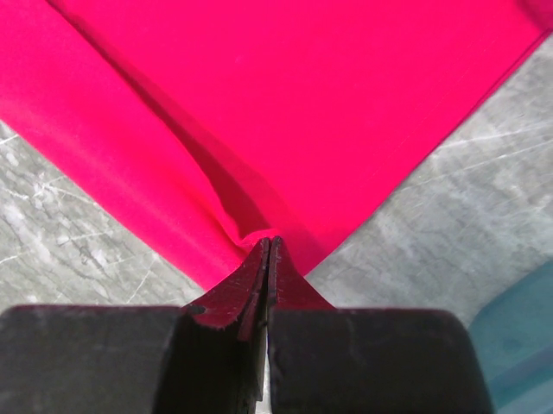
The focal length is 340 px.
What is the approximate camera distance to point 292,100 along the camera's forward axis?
17.0 cm

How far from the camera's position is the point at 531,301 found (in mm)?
166

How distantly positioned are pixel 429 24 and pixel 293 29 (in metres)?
0.061

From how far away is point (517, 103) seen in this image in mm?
154

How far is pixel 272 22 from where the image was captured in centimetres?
16.2

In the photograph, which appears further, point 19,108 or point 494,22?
point 19,108

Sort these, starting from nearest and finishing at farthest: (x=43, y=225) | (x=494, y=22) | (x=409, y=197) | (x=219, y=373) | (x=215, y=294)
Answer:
(x=219, y=373)
(x=215, y=294)
(x=494, y=22)
(x=409, y=197)
(x=43, y=225)

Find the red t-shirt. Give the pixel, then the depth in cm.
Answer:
(285, 103), 17.1 cm

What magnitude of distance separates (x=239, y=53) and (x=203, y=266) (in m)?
0.117

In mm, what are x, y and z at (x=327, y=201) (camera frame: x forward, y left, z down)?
(180, -23, -2)

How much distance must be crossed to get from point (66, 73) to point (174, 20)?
70 mm

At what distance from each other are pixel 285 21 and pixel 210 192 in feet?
0.308

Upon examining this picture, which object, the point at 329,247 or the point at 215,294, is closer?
the point at 215,294

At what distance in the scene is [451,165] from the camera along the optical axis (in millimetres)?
167

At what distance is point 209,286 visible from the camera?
0.204 metres

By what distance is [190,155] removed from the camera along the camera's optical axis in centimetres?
18.6

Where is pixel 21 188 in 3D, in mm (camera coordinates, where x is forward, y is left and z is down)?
(228, 178, -11)

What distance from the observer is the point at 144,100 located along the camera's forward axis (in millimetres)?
184
